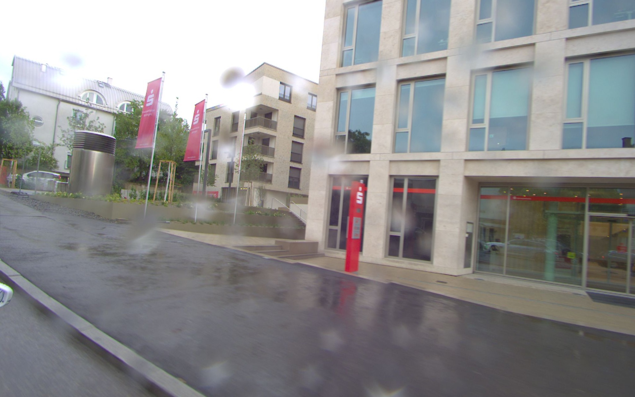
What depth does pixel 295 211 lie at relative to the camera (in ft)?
92.4

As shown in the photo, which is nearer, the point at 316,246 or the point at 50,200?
the point at 316,246

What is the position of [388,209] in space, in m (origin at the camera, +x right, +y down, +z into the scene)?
(2.82, 0.10, 13.15)

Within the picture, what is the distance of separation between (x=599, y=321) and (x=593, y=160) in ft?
18.0

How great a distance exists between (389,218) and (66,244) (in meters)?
10.3

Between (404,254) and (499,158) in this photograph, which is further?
(404,254)

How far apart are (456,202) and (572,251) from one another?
409 cm

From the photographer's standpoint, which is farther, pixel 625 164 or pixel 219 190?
pixel 219 190

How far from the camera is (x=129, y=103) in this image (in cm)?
4796

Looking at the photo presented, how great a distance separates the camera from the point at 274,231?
19.9 m

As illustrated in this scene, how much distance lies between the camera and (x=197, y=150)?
52.8 feet

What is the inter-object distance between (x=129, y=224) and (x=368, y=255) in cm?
917

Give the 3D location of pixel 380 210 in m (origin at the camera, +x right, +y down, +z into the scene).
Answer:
(2.44, 0.14, 13.01)

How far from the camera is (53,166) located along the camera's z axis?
128 ft

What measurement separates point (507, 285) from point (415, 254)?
3146 mm

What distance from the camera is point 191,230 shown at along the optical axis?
576 inches

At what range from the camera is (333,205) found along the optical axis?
47.3ft

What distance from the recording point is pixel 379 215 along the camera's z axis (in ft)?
42.6

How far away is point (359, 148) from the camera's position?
40120 millimetres

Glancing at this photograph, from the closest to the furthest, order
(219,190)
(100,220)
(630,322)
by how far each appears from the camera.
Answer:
(630,322)
(100,220)
(219,190)

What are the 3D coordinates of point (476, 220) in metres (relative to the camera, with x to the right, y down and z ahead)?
(6.16, 0.50, 12.74)

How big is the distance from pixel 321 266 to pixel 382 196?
12.5ft

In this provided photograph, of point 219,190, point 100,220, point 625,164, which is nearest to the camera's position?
point 625,164
